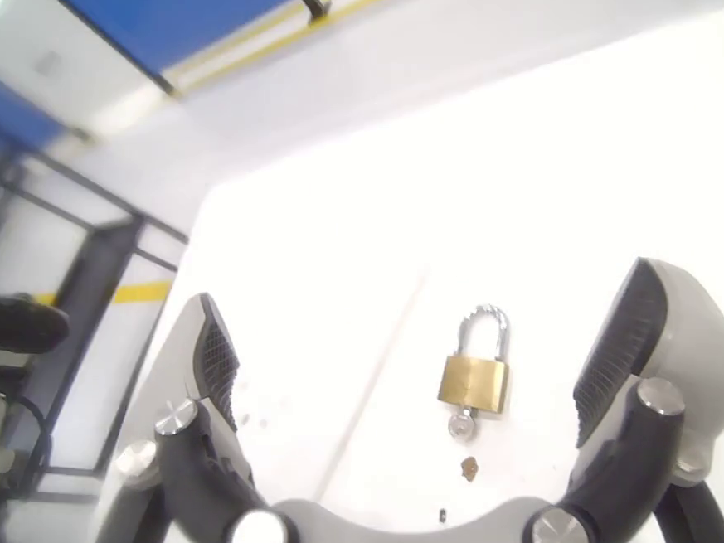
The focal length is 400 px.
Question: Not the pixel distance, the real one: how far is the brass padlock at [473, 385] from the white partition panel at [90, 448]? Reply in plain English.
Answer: Straight-line distance, the brass padlock at [473, 385] to the white partition panel at [90, 448]: 201.2 centimetres.

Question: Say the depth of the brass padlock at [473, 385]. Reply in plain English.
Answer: From the look of it, the brass padlock at [473, 385] is 26.8 centimetres from the camera.

